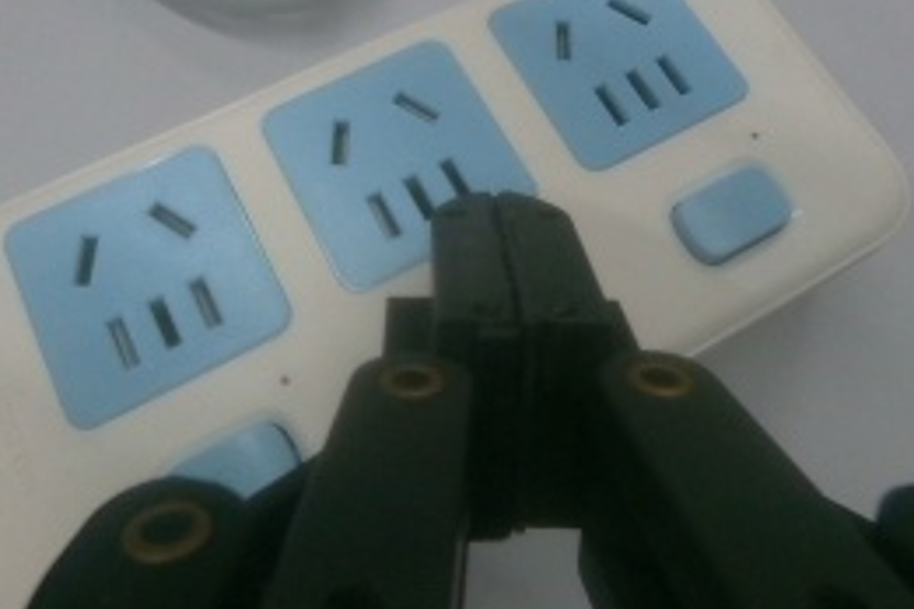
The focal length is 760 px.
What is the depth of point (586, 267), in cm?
8.4
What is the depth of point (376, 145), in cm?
12.1
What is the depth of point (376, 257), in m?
0.114
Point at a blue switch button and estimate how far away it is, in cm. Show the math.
Location: (733, 215)
Endpoints: (714, 184), (751, 247)
Size in the image = √((751 − 714)² + (247 − 184)²) = 73 px
Physical size ≈ 1.1 cm
Distance from the camera = focal length × physical size ÷ size in the image = 760 × 1.1 ÷ 73 = 11.5 cm
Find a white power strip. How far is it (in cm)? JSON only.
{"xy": [145, 313], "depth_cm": 11.0}
